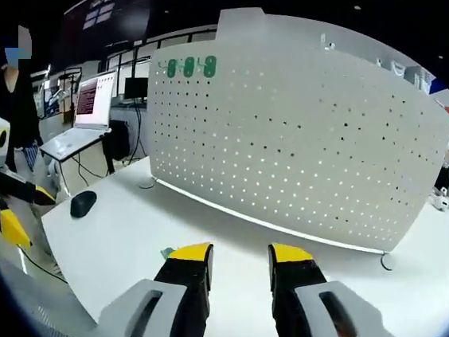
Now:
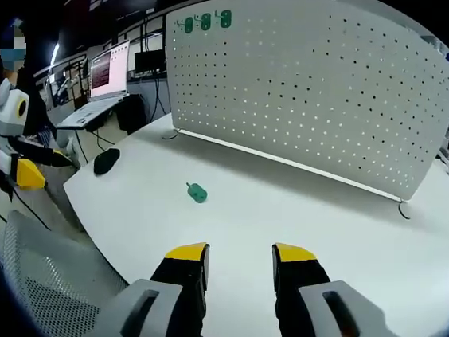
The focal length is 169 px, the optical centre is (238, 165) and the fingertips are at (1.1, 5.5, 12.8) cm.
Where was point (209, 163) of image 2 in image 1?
[184, 221]
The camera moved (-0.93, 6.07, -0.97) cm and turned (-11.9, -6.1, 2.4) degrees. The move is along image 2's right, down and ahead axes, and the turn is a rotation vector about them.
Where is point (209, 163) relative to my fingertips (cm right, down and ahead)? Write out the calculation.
Match in image 1: (184, 221)
Lens distortion: too large to triangulate
Depth: about 37.6 cm
Right of the camera = (x - centre x) * depth / focal length = (209 - 238) * 37.6 / 169 = -6.5 cm
Down from the camera = (y - centre y) * depth / focal length = (163 - 165) * 37.6 / 169 = -0.4 cm
From the fingertips = (right, down, depth) - fingertips = (-6.5, -0.4, 37.6) - (1.1, 5.5, 12.8) = (-7.6, -5.9, 24.8) cm
If I closed now, would that point be between the fingertips? no
